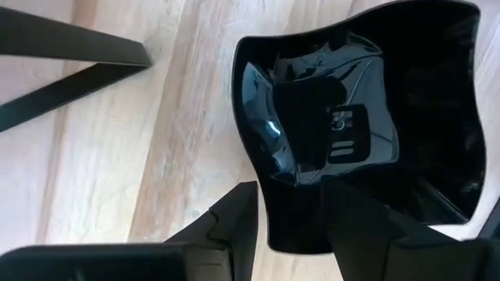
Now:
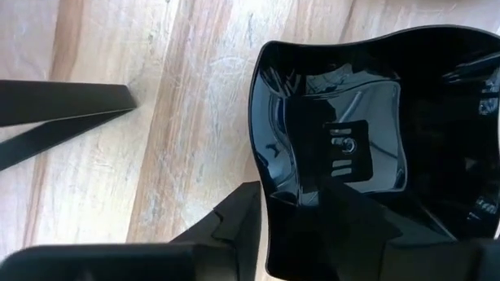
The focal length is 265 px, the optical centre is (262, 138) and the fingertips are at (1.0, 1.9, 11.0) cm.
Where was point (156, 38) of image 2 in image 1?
out of view
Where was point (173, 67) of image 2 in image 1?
[188, 27]
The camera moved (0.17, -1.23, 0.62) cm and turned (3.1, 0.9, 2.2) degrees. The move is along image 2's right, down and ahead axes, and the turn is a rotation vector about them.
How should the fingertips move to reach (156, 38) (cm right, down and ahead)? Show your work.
Match in image 1: out of view, so can't triangulate
Estimated depth ~ 12.2 cm
Right of the camera = (x - centre x) * depth / focal length = (156 - 262) * 12.2 / 265 = -4.9 cm
Down from the camera = (y - centre y) * depth / focal length = (38 - 138) * 12.2 / 265 = -4.6 cm
From the fingertips = (right, down, depth) - fingertips = (-4.9, -4.6, 12.2) - (1.0, 1.9, 11.0) = (-5.9, -6.5, 1.2) cm
Between the fingers? no
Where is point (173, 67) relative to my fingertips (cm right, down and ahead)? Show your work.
Match in image 1: (188, 27)
Lens distortion: small
With the camera's turn undone = (188, 27) rotated by (-3.1, -0.9, -2.2) degrees = (181, 46)
Disparity in y = 46 - 67 = -21 px
Pixels from centre = 46 - 138 = -92 px
Depth = (focal length * move down - pixels from centre * move ahead) / disparity = (265 * (-1.23) - (-92) * 0.62) / (-21) = (-325.95 - (-57.04)) / (-21) = -268.91 / (-21) = 12.8 cm
Right of the camera = (x - centre x) * depth / focal length = (173 - 262) * 12.8 / 265 = -4.3 cm
Down from the camera = (y - centre y) * depth / focal length = (67 - 138) * 12.8 / 265 = -3.4 cm
From the fingertips = (right, down, depth) - fingertips = (-4.3, -3.4, 12.8) - (1.0, 1.9, 11.0) = (-5.3, -5.3, 1.8) cm
Between the fingers? no
